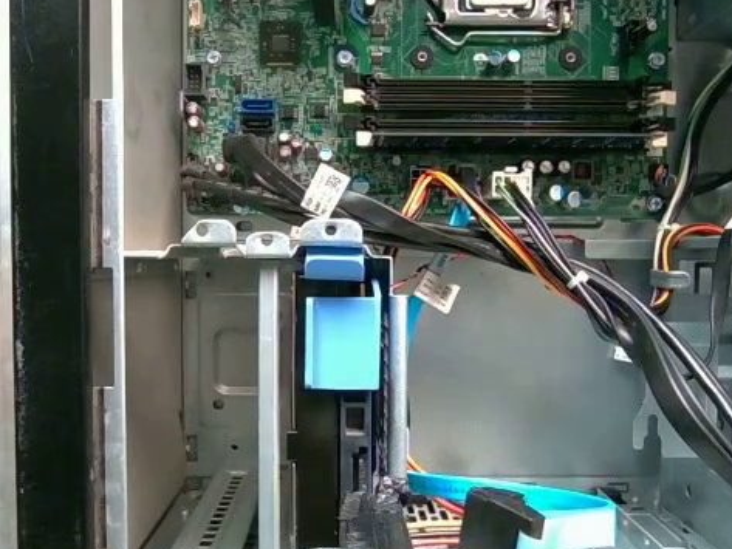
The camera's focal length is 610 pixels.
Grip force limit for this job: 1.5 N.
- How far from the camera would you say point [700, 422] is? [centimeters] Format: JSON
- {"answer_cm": 21.3}
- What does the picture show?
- It shows the inside of an open desktop computer case, seen by a camera on a robot's wrist or a hand-held gripper.
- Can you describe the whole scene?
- An open metal computer case fills the view, with a green circuit board along the top. Black and coloured cables run across the middle and down the right side. A blue plastic part sits in a metal bay below the board, and dark gripper parts show at the bottom edge.
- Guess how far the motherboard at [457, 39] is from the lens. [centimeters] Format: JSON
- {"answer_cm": 30.9}
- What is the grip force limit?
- The grip force limit is 1.5 N.
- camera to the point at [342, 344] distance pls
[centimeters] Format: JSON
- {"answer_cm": 17.2}
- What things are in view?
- A green circuit board, memory slots, bundled cables, a bright blue plastic part and a grey metal case are in view.
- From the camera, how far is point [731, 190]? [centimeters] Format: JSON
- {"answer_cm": 32.7}
